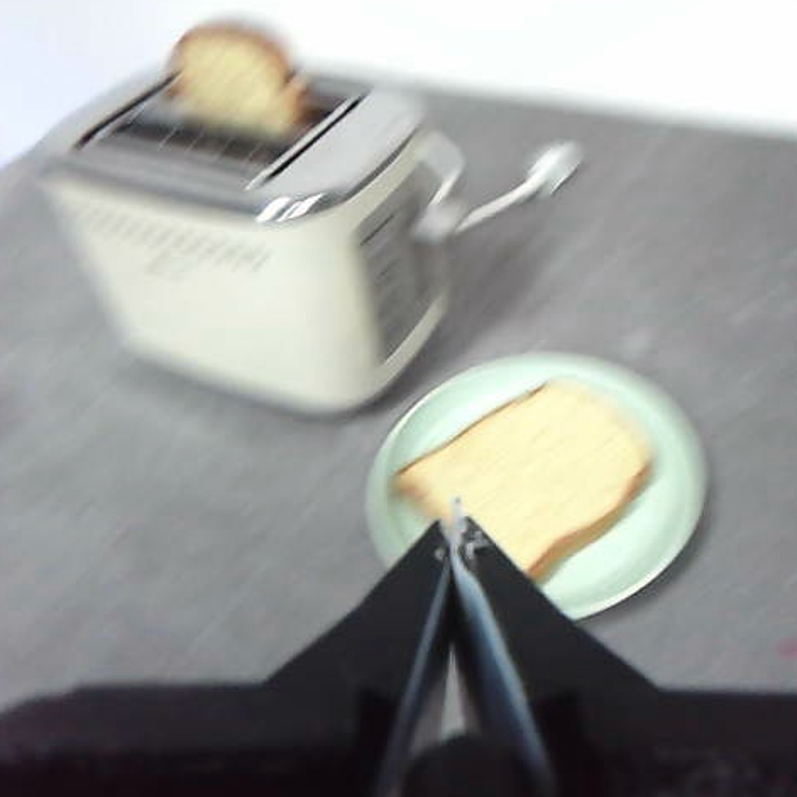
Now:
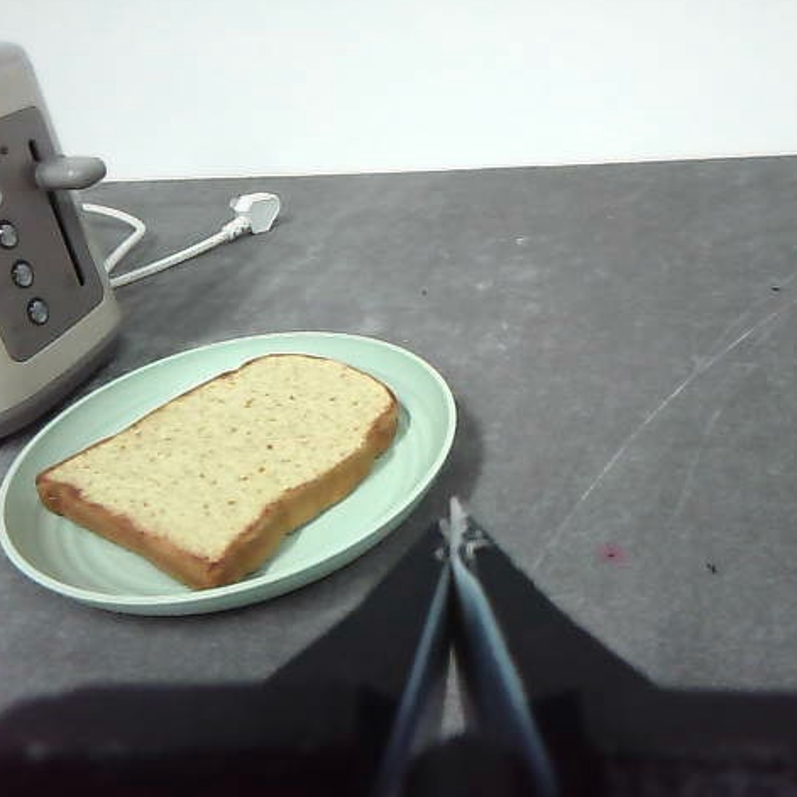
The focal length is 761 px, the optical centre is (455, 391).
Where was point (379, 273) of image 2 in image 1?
[652, 273]
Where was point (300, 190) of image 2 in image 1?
[587, 132]
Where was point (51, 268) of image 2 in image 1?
[408, 289]
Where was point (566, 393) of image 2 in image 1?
[796, 470]
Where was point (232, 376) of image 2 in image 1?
[528, 401]
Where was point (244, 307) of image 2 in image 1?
[535, 291]
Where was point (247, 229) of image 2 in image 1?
[544, 186]
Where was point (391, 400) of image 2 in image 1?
[650, 459]
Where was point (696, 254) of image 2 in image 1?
out of view
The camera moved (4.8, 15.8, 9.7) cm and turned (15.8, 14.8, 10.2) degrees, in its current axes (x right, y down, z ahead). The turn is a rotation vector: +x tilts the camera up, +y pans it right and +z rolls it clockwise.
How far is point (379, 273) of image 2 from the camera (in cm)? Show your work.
Same point in image 1: (652, 273)
Lens distortion: small
Without the rotation = (652, 273) rotated by (-15.8, -14.8, -10.2) degrees = (446, 470)
Disparity in y = 470 - 273 = 197 px
Pixels from centre = 470 - 391 = 79 px
Depth = (focal length × move down - pixels from centre × move ahead) / disparity = (761 × 15.8 - 79 × 9.7) / 197 = (12023.8 - 766.3) / 197 = 11257.5 / 197 = 57.1 cm
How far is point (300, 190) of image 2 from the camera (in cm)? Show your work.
Same point in image 1: (587, 132)
Lens distortion: small
Without the rotation = (587, 132) rotated by (-15.8, -14.8, -10.2) degrees = (360, 351)
Disparity in y = 351 - 190 = 161 px
Pixels from centre = 351 - 391 = -40 px
Depth = (focal length × move down - pixels from centre × move ahead) / disparity = (761 × 15.8 - (-40) × 9.7) / 161 = (12023.8 - (-388)) / 161 = 12411.8 / 161 = 77.1 cm
